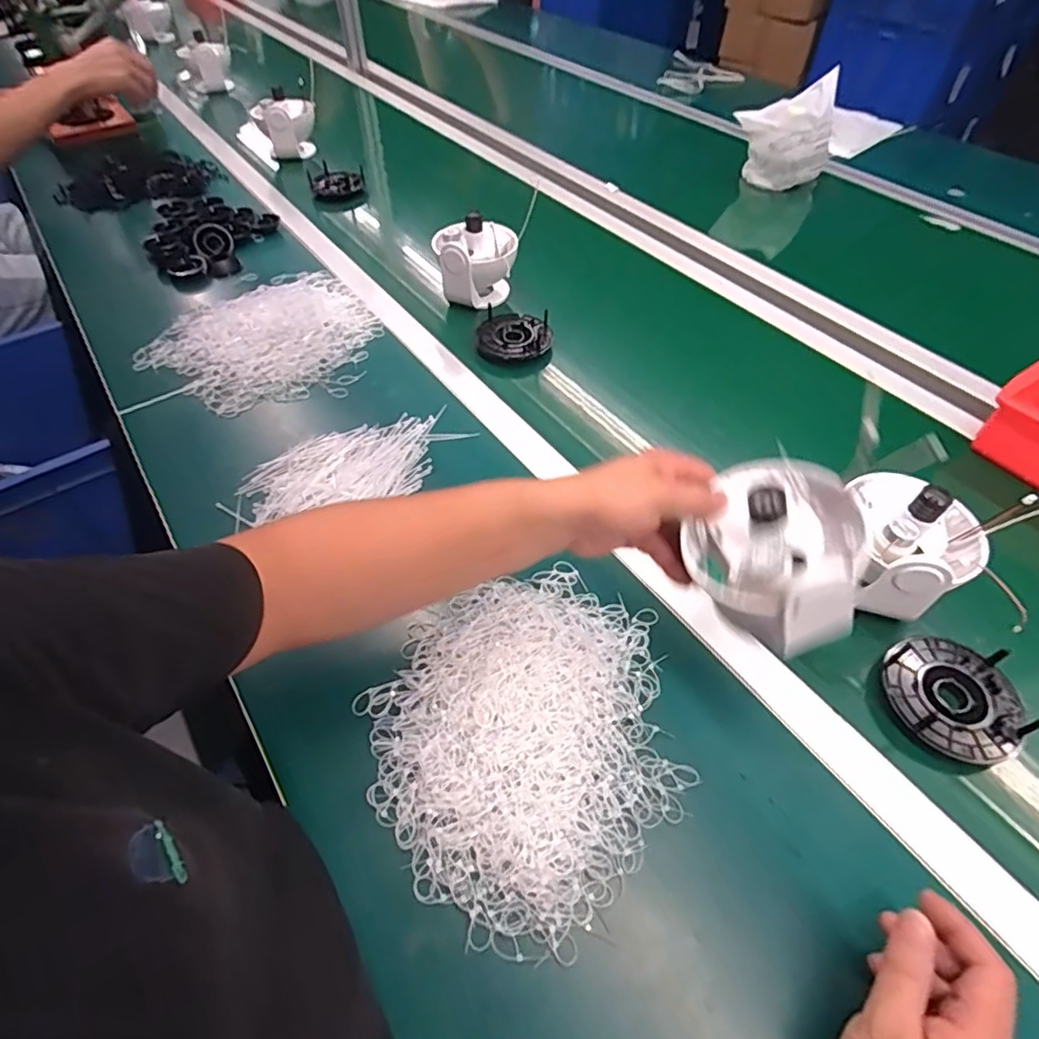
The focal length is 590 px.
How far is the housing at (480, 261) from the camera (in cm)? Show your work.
Edge pixels: (475, 212), (476, 310)
Actual size ≈ 13.9 cm
Apparent size = √((476 - 475)² + (310 - 212)²) = 98 px
Depth = focal length × actual size / apparent size = 590 × 13.9 / 98 = 83.7 cm
